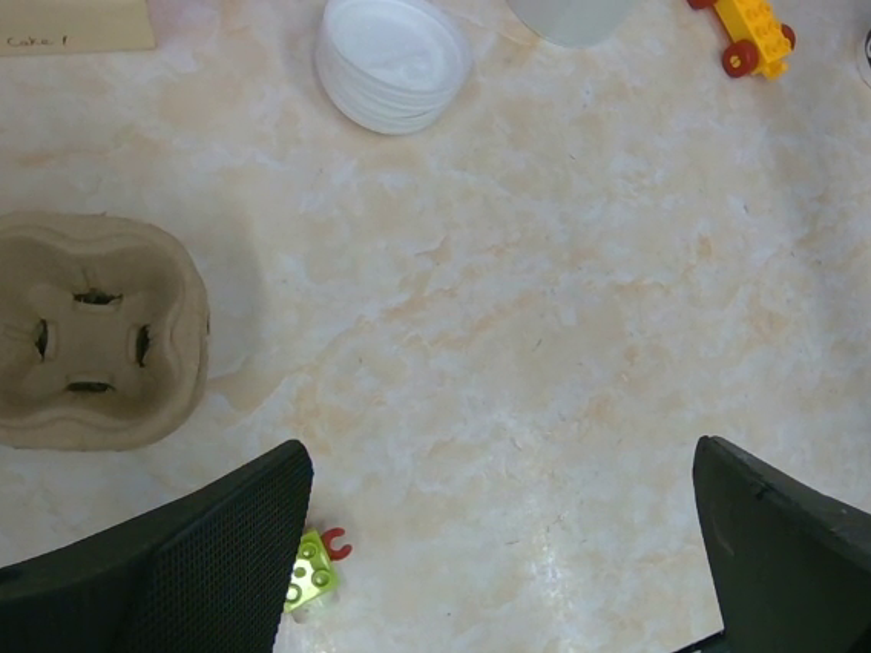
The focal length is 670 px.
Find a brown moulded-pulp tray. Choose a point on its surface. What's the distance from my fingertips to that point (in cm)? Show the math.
Where the fingertips would meet: pixel (501, 454), depth ≈ 14.9 cm
Brown moulded-pulp tray: pixel (28, 328), depth ≈ 31.4 cm
Ahead = object depth - fingertip depth = 31.4 - 14.9 = 16.5 cm
Right of the fingertips ≈ -22.6 cm
Down from the fingertips ≈ -3.8 cm
Distance = √(ahead² + right² + down²) = √(16.5² + (-22.6)² + (-3.8)²) = 28.2 cm
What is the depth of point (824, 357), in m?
0.543
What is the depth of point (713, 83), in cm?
54.6
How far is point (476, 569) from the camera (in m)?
0.419
